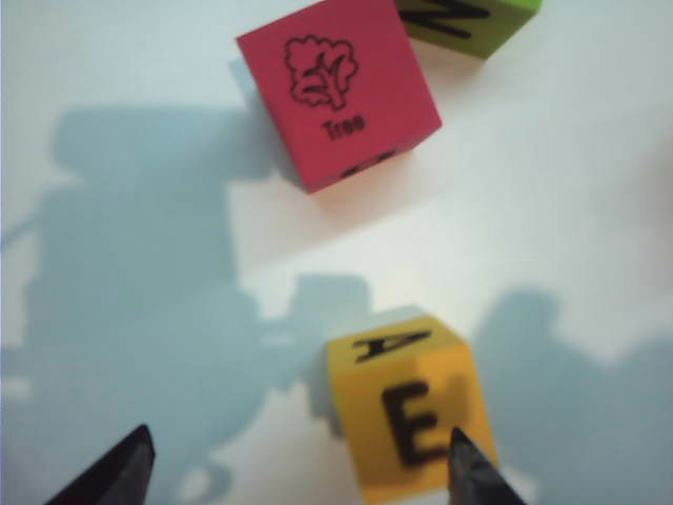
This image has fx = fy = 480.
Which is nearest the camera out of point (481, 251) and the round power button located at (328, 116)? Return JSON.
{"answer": null}

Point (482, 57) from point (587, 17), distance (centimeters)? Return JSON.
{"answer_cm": 4.9}

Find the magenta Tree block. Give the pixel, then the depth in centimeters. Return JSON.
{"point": [337, 91], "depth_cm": 15.2}

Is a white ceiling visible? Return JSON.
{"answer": false}

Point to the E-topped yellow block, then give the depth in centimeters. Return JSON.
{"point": [411, 416], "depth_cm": 16.6}

